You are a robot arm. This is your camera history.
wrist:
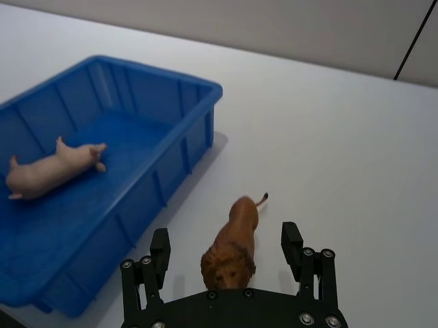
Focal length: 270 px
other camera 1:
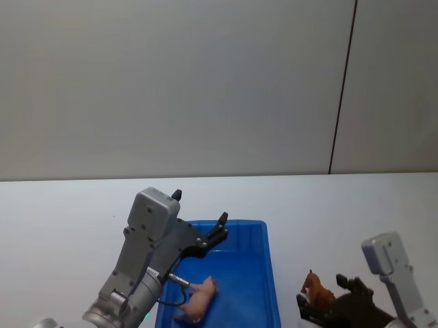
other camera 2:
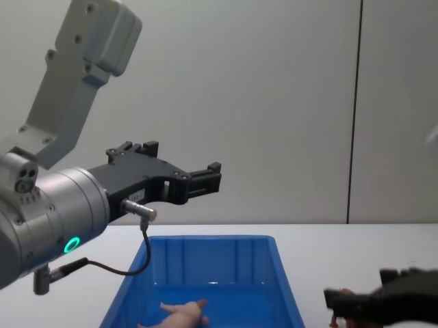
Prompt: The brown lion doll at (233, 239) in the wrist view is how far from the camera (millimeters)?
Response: 166 mm.

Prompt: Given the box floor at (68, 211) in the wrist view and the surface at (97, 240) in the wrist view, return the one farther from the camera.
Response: The box floor at (68, 211) in the wrist view.

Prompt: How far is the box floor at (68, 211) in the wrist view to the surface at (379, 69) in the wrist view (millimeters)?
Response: 481 mm.

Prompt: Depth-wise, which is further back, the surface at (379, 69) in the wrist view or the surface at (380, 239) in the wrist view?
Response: The surface at (379, 69) in the wrist view.

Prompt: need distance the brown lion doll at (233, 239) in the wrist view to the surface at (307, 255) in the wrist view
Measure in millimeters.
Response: 44 mm.

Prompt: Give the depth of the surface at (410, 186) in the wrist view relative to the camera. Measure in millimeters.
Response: 277 mm.

